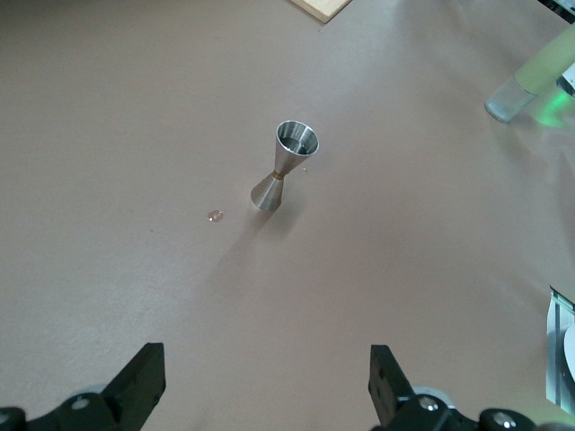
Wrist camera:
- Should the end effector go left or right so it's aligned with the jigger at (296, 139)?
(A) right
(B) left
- A
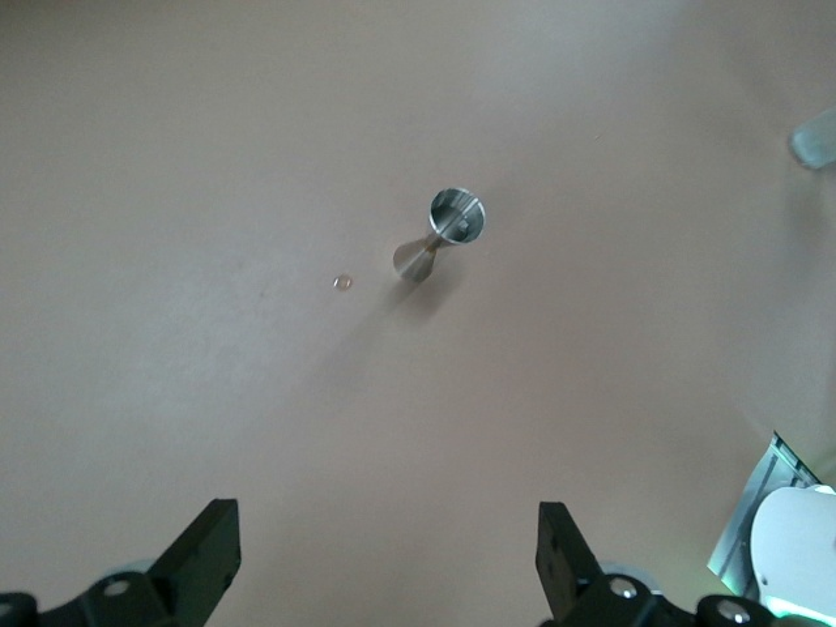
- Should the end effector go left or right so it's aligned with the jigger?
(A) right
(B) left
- A
